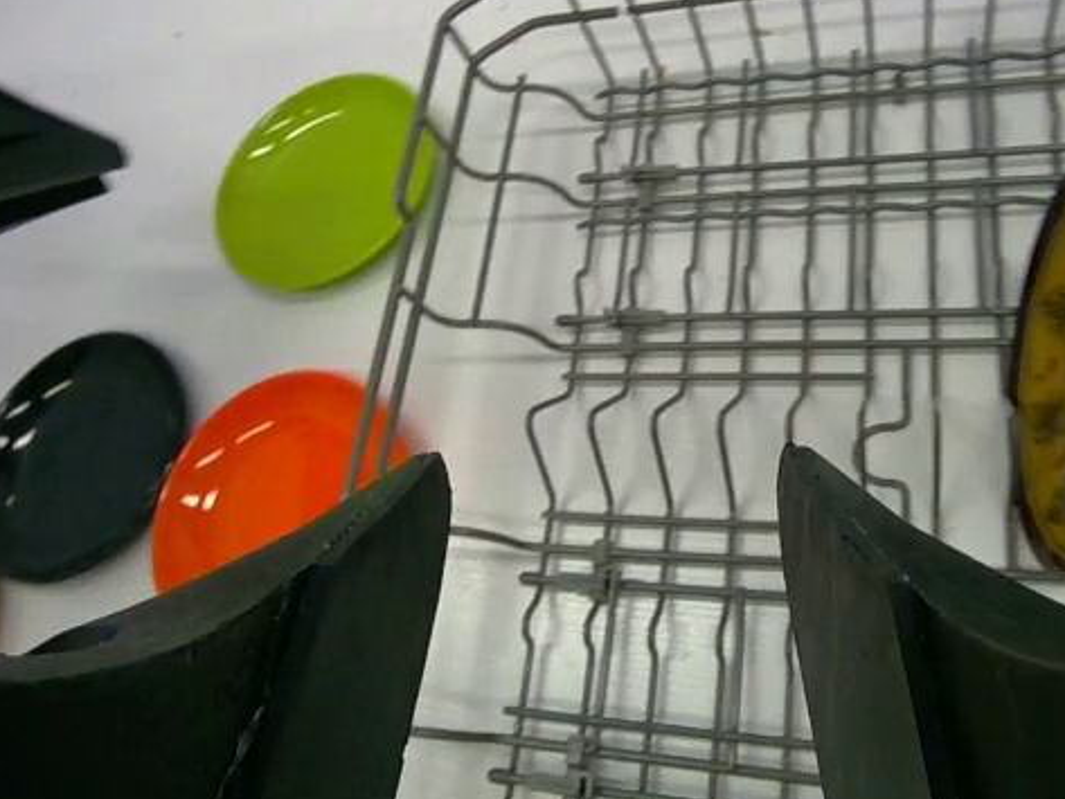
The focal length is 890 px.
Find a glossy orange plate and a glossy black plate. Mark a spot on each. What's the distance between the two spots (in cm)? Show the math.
Glossy orange plate: pixel (262, 469), depth ≈ 47.6 cm
Glossy black plate: pixel (77, 449), depth ≈ 51.6 cm
Gap across the image ≈ 12.7 cm
Depth gap = 51.6 - 47.6 = 4.0 cm
Total distance = √(gap across the image² + depth gap²) = √(12.7² + 4.0²) = 13.3 cm
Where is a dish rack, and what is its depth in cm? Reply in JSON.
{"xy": [746, 183], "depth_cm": 46.0}
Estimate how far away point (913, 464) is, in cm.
38.4
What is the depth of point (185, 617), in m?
0.079
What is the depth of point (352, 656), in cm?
9.9
